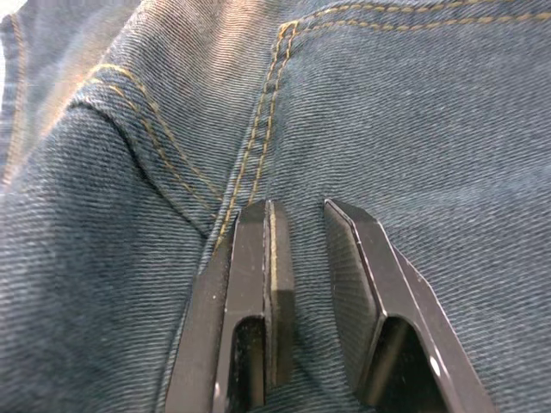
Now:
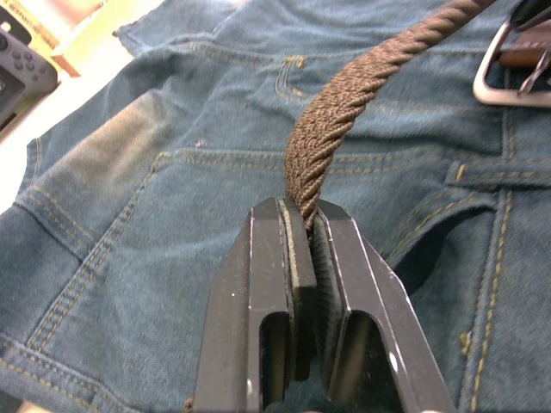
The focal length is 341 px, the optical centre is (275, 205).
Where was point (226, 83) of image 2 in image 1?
out of view
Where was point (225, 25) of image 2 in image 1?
out of view
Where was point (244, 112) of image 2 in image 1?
out of view
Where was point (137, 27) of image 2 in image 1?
out of view
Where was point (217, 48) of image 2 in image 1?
out of view
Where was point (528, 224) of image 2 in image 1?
out of view
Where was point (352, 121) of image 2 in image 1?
moved
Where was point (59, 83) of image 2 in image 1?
out of view
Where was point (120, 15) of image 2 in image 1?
out of view
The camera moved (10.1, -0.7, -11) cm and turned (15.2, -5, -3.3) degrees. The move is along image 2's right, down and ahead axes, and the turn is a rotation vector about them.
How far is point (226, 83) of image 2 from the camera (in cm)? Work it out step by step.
In image 1: out of view, so can't triangulate
Depth by eye ≈ 24.5 cm
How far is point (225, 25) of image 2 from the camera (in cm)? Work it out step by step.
In image 1: out of view, so can't triangulate
Depth by eye ≈ 28.5 cm
